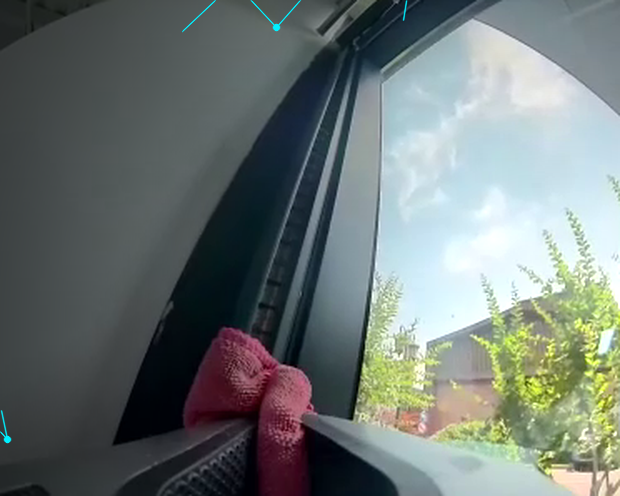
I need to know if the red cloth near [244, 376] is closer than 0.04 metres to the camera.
Nope.
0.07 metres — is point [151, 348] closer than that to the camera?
Nope.
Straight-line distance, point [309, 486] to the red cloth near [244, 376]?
~0.052 metres
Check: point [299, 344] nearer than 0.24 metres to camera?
Yep.
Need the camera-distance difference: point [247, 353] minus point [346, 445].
0.031 metres behind.
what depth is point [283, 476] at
I'd estimate 0.069 metres.
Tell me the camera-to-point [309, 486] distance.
That's 0.070 metres.
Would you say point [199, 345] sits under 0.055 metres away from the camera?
Nope.
